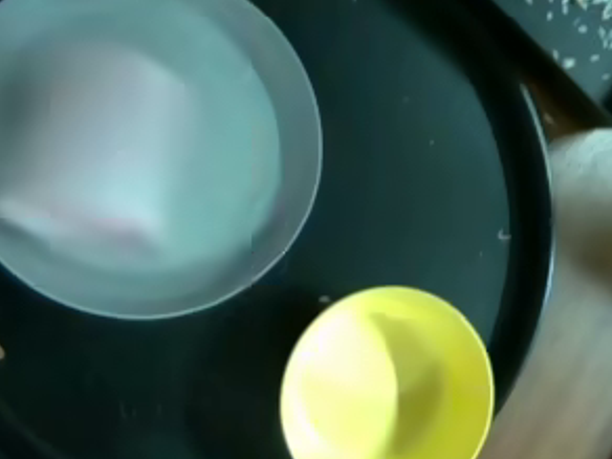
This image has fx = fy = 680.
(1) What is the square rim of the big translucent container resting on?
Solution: Its rim is round, not square; it rests on a dark surface.
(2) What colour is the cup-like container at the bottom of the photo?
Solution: It is bright yellow.
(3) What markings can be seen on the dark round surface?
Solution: It has a few small pale specks scattered on it.
(4) Along the viewing direction, how far away is the pale blue-grey round plate at (273, 93), in cm? Round it. Number only.
Solution: 40
